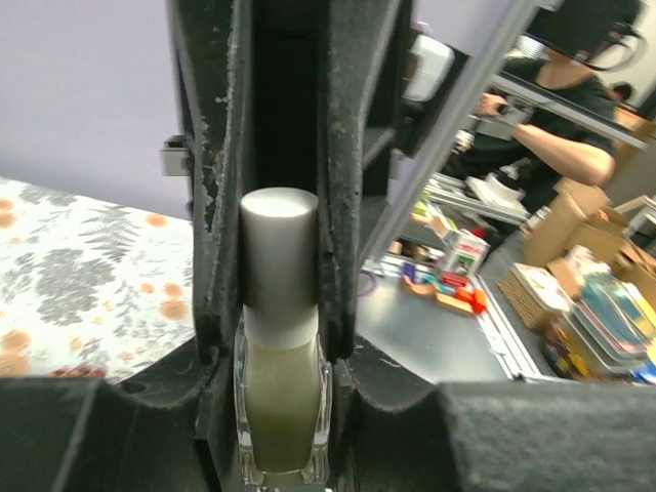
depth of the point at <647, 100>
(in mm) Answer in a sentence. Judging by eye, the point at <647, 100> is 4228 mm from the camera.
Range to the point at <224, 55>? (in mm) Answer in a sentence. The range from the camera to the point at <224, 55> is 91 mm.
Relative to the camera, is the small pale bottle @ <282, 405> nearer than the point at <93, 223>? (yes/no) yes
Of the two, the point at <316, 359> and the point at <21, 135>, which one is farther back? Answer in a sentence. Between the point at <316, 359> and the point at <21, 135>, the greater distance from the camera belongs to the point at <21, 135>.
